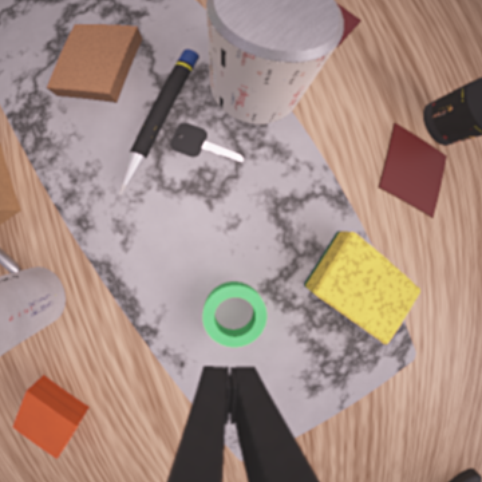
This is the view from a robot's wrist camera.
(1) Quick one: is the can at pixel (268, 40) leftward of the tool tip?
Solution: no
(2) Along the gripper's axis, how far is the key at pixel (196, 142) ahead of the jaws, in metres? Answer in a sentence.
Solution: Depth-wise, along the approach, the key at pixel (196, 142) lies in front of the fingers by 0.130 metres.
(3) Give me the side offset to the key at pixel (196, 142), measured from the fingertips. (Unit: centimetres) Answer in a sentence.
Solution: I need to move sideways to line up with the key at pixel (196, 142), and the move is 1.8 centimetres left.
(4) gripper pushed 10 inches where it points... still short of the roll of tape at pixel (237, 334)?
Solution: no
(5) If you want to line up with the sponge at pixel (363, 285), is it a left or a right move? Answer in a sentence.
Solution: Measured against the claw, the sponge at pixel (363, 285) lies right.
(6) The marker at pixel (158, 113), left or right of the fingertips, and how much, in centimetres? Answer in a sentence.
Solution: The off-center distance of the marker at pixel (158, 113) from the gripper centerline is 4.7 centimetres left.
